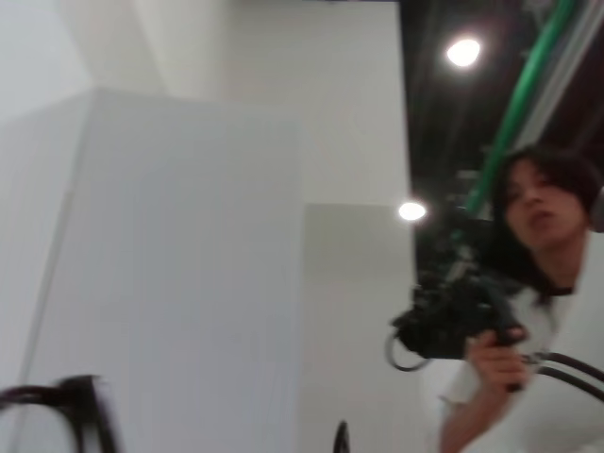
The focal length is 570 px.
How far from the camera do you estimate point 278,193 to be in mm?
1002

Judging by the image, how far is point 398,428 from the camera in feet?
5.64

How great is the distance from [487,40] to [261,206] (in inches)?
119.51

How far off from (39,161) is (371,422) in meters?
1.26

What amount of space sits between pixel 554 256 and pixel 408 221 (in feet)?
3.03

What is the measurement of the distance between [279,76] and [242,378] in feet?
5.76

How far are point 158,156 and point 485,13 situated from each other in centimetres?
297.2

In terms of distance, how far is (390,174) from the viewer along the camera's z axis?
7.022 ft

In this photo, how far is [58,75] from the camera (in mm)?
923

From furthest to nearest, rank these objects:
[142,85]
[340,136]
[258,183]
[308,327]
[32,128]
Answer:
[340,136] → [308,327] → [142,85] → [258,183] → [32,128]

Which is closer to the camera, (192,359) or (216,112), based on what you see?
(192,359)

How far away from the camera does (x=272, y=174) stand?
1.02m

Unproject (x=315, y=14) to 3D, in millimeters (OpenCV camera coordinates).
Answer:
(88, -951, 2557)

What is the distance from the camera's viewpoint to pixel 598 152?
9.821ft

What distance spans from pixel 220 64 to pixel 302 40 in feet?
1.35

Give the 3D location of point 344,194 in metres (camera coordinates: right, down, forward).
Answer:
(0.180, -0.126, 2.100)

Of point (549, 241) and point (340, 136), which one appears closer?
point (549, 241)

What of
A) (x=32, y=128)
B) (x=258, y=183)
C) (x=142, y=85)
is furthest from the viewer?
(x=142, y=85)

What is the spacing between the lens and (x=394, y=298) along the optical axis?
6.260 feet

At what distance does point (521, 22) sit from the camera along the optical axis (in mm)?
3346

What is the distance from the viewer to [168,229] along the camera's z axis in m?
0.95

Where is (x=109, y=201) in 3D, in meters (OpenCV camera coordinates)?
(-0.310, -0.047, 0.964)

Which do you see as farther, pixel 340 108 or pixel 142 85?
pixel 340 108
